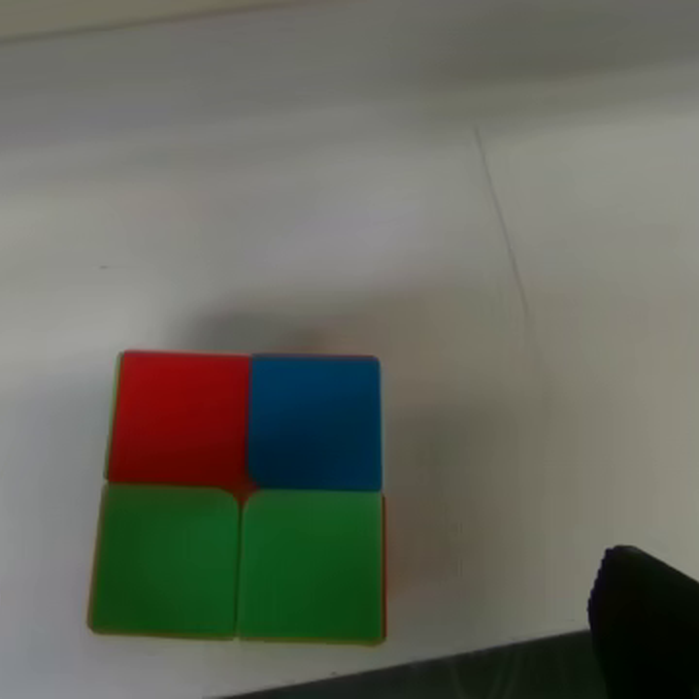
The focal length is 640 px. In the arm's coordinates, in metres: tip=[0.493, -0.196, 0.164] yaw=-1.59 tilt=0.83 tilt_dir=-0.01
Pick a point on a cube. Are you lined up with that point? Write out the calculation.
Cube: at (206, 540)
Spot straight below the gripper: (294, 554)
Error right in the picture: about -0.016 m
Error up in the picture: about 0.003 m
Picture right, in the arm's axes = (cos(yaw), sin(yaw)) = (cos(-1.59), sin(-1.59)) = (-0.019, -1.000)
Picture up, in the arm's axes = (-sin(yaw), cos(yaw)) = (1.000, -0.019)
Move = error right * picture right + error up * picture up = -0.016 * (-0.019, -1.000) + 0.003 * (1.000, -0.019) = (0.003, 0.016) m
New position = tip + move = (0.493, -0.196) + (0.003, 0.016) = (0.496, -0.180) m
Length of the move = sqrt(0.003^2 + 0.016^2) = 0.016 m
Lined up (within 0.02 m)? 0.016 < 0.02, so yes
